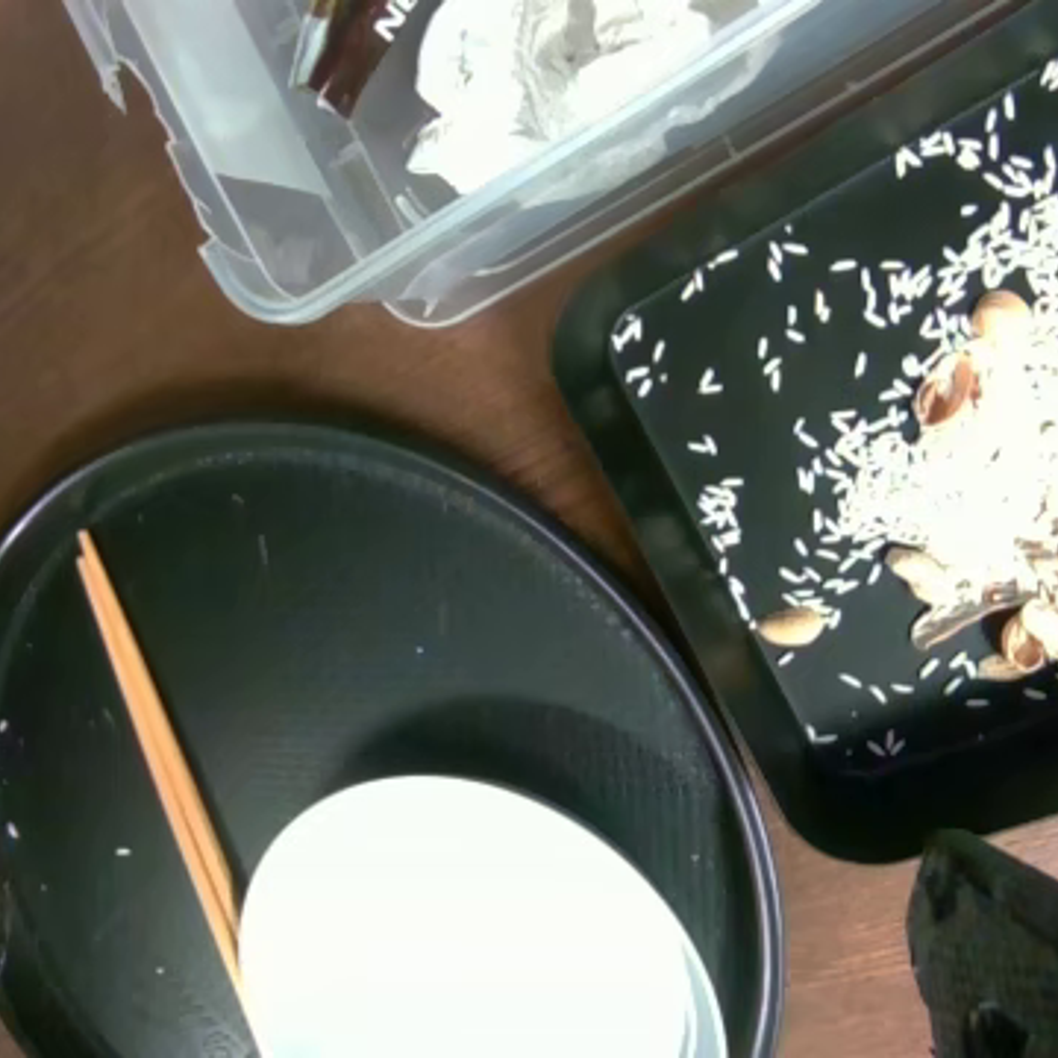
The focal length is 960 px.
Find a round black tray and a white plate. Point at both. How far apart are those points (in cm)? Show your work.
Round black tray: pixel (386, 633), depth ≈ 35.0 cm
White plate: pixel (456, 936), depth ≈ 35.7 cm
Difference in the image plane ≈ 11.7 cm
Depth difference = 35.7 − 35.0 = 0.7 cm
Distance = √(difference in the image plane² + depth difference²) = √(11.7² + 0.7²) = 11.7 cm
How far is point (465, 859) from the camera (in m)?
0.346
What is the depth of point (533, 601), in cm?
32.8
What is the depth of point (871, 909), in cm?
31.1
